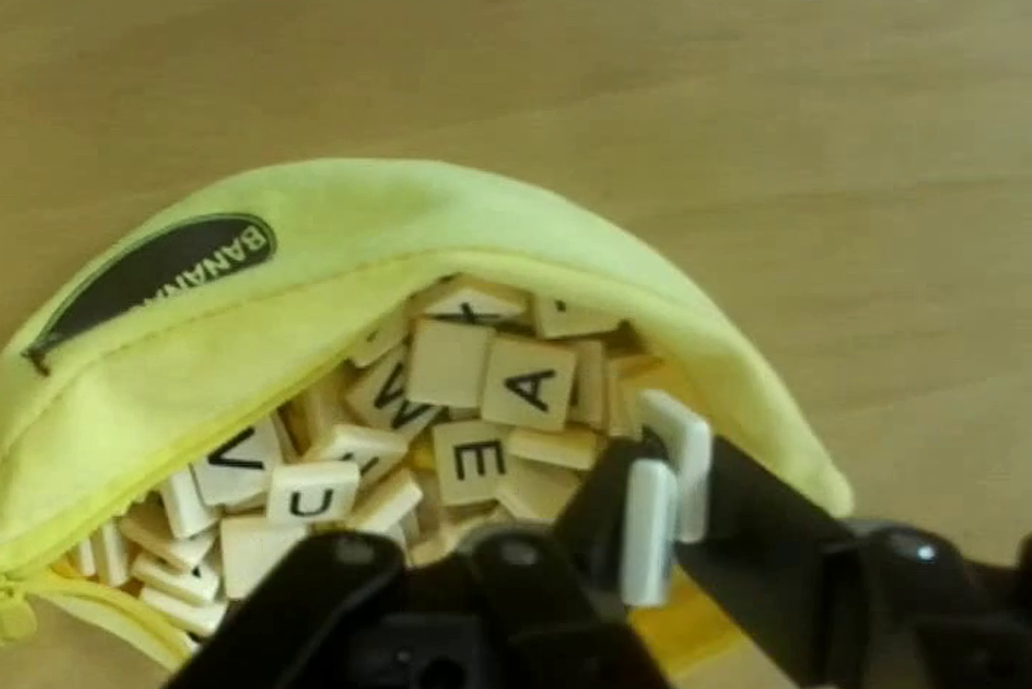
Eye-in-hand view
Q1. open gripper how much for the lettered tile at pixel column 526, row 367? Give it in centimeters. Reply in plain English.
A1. I'd estimate 2 centimetres.

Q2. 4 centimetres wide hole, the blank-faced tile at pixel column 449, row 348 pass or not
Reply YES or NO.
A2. YES

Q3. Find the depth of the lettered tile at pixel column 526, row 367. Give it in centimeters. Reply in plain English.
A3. Somewhere near 24 centimetres.

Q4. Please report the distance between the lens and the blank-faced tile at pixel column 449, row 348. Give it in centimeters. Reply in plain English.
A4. I'd say 24 centimetres.

